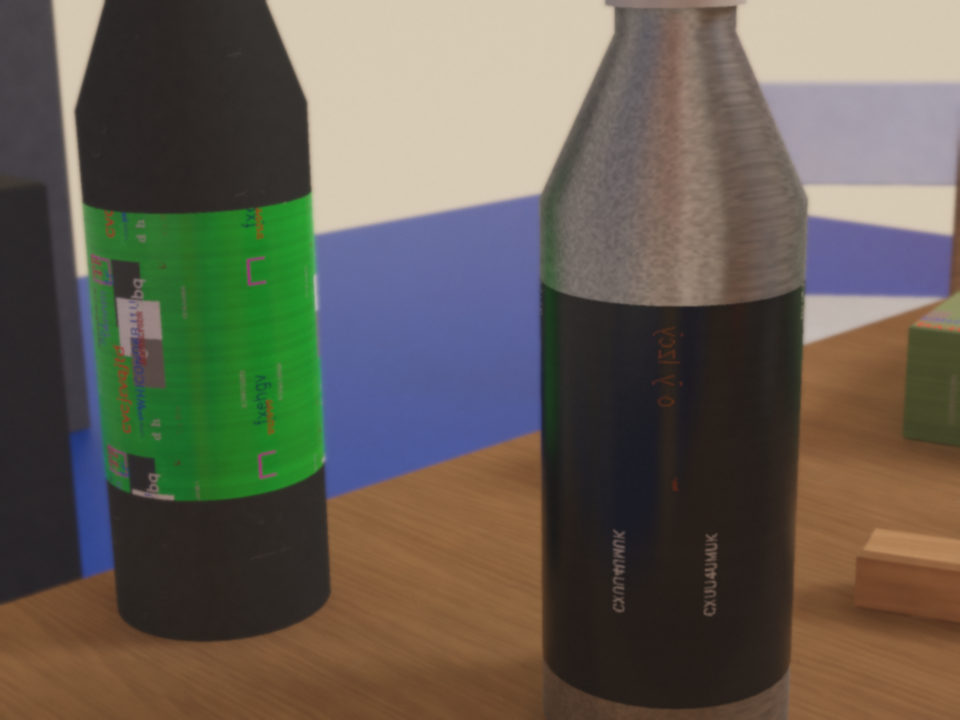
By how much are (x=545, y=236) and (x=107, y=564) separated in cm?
266.2

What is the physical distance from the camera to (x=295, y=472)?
41.3cm

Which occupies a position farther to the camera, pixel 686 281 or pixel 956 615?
pixel 956 615

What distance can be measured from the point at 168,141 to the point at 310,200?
4.5 cm

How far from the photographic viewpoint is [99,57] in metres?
0.386

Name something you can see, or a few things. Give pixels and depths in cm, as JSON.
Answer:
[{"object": "bottle", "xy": [670, 381], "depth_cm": 32.2}]

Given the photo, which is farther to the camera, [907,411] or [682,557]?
[907,411]

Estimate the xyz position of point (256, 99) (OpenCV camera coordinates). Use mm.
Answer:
(-55, -64, 383)

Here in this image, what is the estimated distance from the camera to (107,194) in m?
0.387

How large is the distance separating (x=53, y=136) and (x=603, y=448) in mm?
3316

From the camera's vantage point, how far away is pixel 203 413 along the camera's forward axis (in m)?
0.396

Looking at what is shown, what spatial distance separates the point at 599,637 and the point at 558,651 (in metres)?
0.016

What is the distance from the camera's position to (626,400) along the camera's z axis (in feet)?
1.068

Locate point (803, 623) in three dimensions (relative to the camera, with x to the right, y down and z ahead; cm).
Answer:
(8.7, 7.1, 41.7)

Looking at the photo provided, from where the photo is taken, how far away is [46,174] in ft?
11.360

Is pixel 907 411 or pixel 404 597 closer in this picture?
pixel 404 597

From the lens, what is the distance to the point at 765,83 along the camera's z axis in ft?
9.033

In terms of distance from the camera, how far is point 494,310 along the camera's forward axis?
15.484ft
